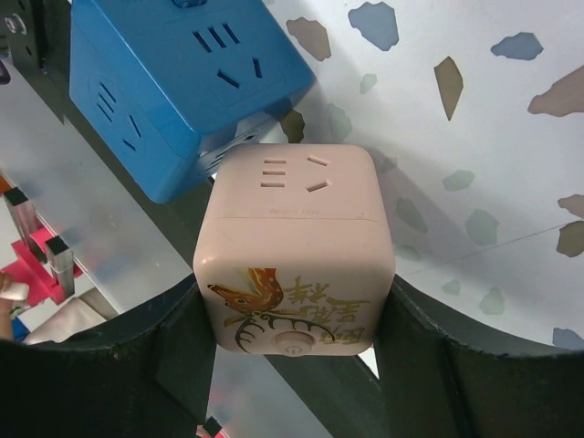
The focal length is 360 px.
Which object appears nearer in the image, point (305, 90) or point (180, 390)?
point (180, 390)

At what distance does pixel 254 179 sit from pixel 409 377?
7.1 centimetres

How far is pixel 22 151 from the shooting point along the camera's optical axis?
18.30 inches

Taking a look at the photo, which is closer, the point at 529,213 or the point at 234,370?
the point at 529,213

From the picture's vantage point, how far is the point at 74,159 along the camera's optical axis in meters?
0.348

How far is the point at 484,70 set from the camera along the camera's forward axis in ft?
0.334

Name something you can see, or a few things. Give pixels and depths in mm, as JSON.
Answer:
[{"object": "pink rounded cube socket", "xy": [295, 219], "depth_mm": 102}, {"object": "blue cube socket", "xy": [173, 92], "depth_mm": 102}]

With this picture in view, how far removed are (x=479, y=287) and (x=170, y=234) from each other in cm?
24.0

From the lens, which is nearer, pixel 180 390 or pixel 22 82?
pixel 180 390

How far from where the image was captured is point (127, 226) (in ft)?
1.174

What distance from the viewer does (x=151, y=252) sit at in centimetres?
35.3

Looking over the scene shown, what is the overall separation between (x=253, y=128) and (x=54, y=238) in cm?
62.6

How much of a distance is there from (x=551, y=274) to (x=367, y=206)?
0.072m

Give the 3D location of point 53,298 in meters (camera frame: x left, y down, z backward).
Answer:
(0.580, 0.175, -0.837)

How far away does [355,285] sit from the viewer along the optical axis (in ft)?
0.329

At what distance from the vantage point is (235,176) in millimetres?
115

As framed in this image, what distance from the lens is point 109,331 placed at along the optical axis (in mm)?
75

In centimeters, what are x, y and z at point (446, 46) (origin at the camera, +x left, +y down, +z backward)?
(-4.3, -5.2, -10.4)
